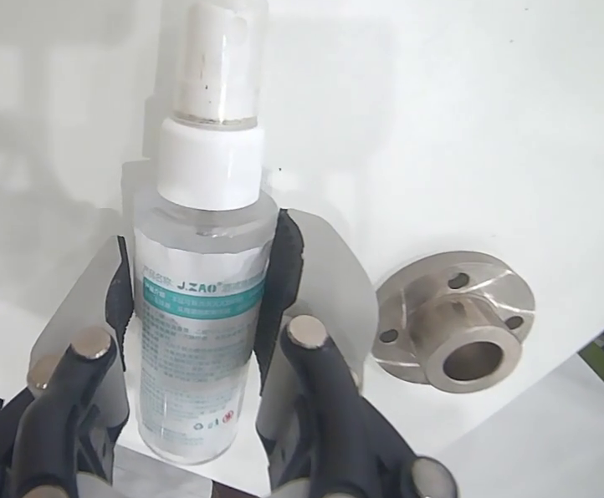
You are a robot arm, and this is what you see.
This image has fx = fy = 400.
> Depth comparison between the spot at pixel [349, 160] and the spot at pixel [330, 370]: which is farther?
The spot at pixel [349, 160].
> Which is further off, the spot at pixel [599, 288] or the spot at pixel [25, 263]?
The spot at pixel [599, 288].
> For this image, determine the depth of the spot at pixel [521, 230]. (in mm) No need to be exact.
149mm.
> What's the distance from my viewpoint to the spot at pixel [591, 120]? (in mm) No need to be exact.
133mm.
> How far is the spot at pixel [521, 230] away from the spot at pixel [474, 77]? (in mm) No need to be exact.
55mm.
> 50mm: is the spot at pixel [474, 77] farther than that from the camera?
Yes.
> Could you work out the distance between the spot at pixel [349, 160] and the spot at pixel [591, 120]? (in mm) No need to be exact.
72mm.
> how far is the spot at pixel [25, 263] from the spot at pixel [330, 370] in real life
(in mm) No need to be exact.
121mm.
